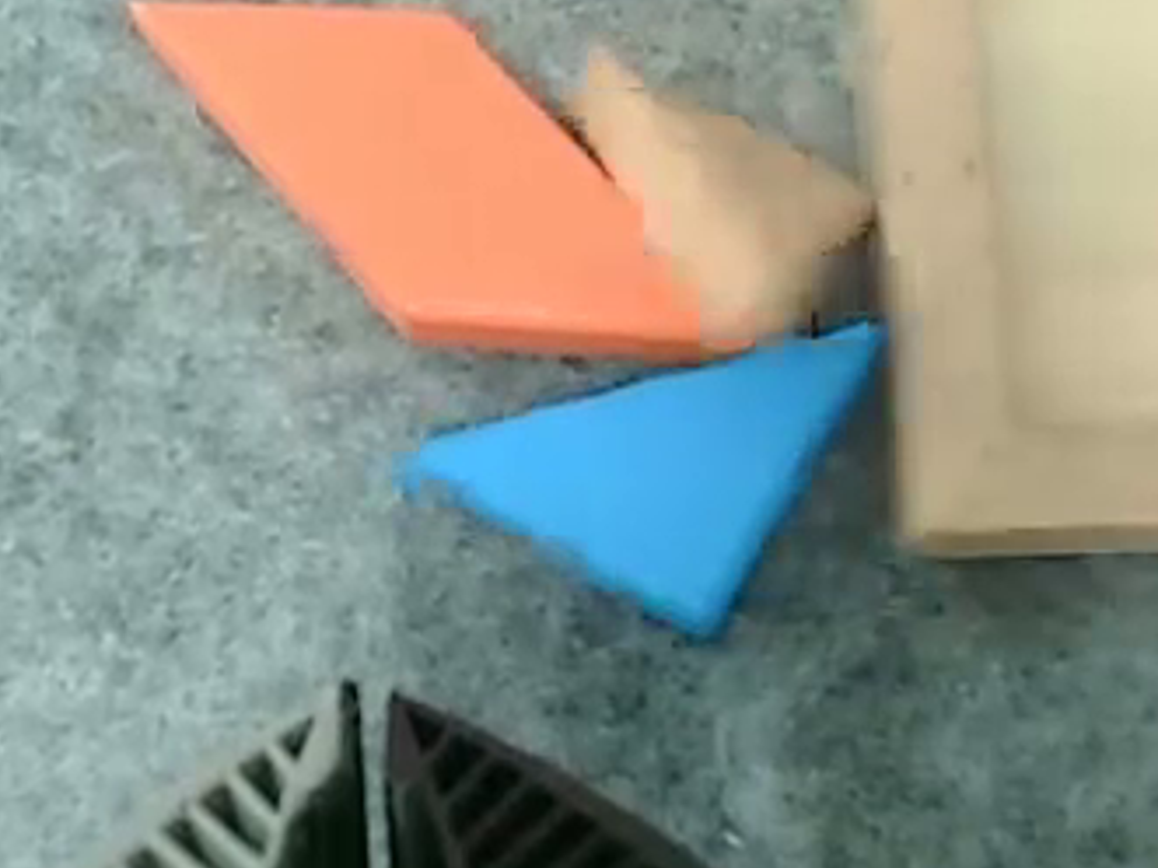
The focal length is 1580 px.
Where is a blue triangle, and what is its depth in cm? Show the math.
Pixel: (659, 481)
Edges: (635, 382), (703, 635)
Span in pixels = sqrt((703 - 635)**2 + (635 - 382)**2) = 262 px
Physical span ~ 2.5 cm
Distance from the camera = focal length * physical span / span in pixels = 1580 * 2.5 / 262 = 15.1 cm
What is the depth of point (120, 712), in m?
0.156
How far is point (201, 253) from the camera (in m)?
0.168
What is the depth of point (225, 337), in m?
0.165
